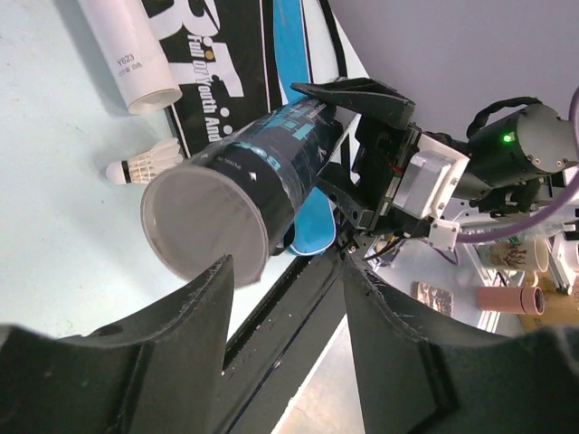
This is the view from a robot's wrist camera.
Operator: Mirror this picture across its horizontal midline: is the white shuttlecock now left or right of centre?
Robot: left
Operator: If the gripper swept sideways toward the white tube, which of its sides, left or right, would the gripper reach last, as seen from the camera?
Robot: left
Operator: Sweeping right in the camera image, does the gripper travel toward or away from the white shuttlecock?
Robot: away from
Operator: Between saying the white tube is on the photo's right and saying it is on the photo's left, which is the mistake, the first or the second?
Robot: the first
